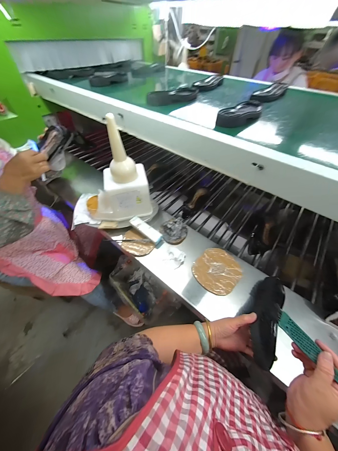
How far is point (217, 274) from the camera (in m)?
0.528
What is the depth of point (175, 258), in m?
0.539
